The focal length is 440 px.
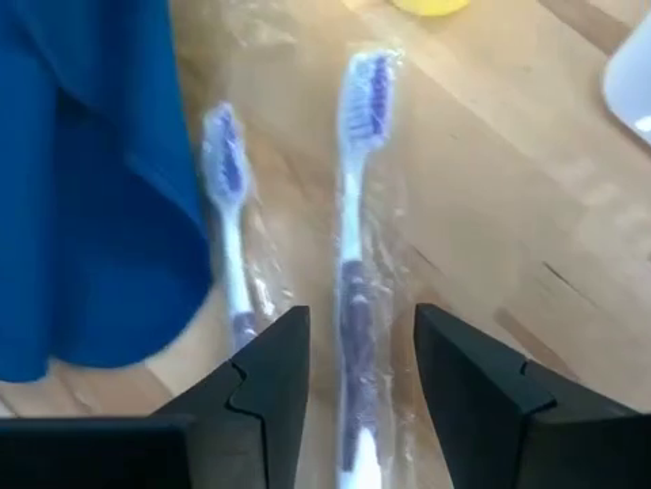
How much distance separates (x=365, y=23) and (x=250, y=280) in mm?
95

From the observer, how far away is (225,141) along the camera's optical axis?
0.471 feet

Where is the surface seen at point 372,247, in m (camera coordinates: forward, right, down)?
(0.140, 0.015, 0.001)

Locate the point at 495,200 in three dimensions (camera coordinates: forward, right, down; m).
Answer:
(0.139, 0.054, -0.014)

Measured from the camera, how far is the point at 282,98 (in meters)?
0.15

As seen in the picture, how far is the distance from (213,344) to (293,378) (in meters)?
0.07

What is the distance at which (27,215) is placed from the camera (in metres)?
0.14

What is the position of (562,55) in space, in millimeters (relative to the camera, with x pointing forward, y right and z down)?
(143, 78, -62)

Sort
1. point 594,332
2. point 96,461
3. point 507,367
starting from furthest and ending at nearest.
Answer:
1. point 594,332
2. point 507,367
3. point 96,461

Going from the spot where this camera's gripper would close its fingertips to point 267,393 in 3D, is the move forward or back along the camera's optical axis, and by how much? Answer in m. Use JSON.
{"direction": "back", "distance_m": 0.046}

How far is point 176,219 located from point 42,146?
0.05 meters

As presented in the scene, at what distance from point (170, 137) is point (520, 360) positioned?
0.382 feet

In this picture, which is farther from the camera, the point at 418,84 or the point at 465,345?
the point at 418,84

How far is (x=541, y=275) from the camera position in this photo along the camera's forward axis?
13.6 cm

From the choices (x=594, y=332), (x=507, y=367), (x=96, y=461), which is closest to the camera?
(x=96, y=461)

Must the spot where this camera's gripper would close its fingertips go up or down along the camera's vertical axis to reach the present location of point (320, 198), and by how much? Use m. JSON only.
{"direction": "up", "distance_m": 0.033}

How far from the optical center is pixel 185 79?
15.2 cm

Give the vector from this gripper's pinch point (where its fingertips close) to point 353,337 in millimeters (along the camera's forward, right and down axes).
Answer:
(26, -3, 10)

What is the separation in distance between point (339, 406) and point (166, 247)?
0.07m

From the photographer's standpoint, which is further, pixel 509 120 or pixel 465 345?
pixel 509 120

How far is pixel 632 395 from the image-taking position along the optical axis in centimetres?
13.1

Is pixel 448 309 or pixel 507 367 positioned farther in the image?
pixel 448 309

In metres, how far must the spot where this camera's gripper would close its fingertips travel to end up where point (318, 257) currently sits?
0.04

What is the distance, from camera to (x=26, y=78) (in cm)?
13.4

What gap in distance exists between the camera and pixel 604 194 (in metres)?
0.14

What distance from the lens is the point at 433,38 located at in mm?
147
